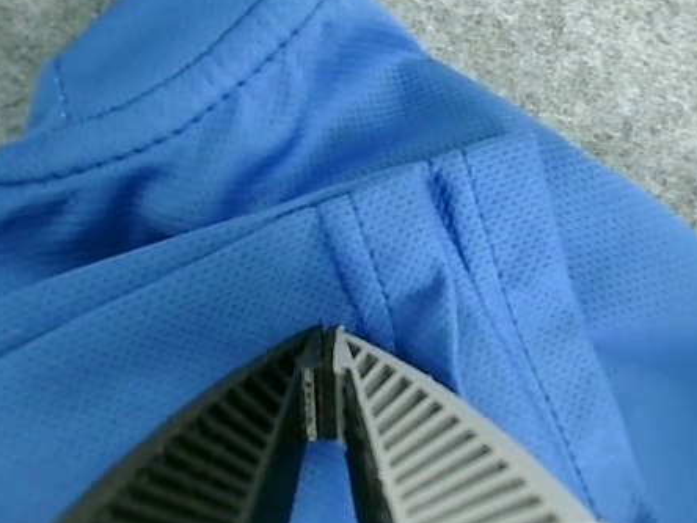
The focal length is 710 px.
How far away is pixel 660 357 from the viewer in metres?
0.146

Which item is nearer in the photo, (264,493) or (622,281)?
(264,493)

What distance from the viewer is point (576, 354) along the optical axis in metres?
0.139

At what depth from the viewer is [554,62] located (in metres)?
0.163

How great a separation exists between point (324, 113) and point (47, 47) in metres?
0.059

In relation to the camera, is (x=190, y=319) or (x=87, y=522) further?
(x=190, y=319)

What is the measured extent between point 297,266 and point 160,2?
0.197 feet

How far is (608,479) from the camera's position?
14.2 cm

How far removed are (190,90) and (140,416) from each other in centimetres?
6.1

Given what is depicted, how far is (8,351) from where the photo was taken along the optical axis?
12.5 cm

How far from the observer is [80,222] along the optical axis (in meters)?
0.137

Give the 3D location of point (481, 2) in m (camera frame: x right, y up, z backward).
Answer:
(0.030, 0.059, -0.160)

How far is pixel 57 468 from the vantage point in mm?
128

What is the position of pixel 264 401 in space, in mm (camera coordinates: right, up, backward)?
(-13, -22, -113)

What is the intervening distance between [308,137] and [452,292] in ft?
0.143

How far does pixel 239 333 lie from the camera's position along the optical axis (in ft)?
0.428

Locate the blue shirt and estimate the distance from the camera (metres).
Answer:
[256,178], 0.142 metres

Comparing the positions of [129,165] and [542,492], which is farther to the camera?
[129,165]
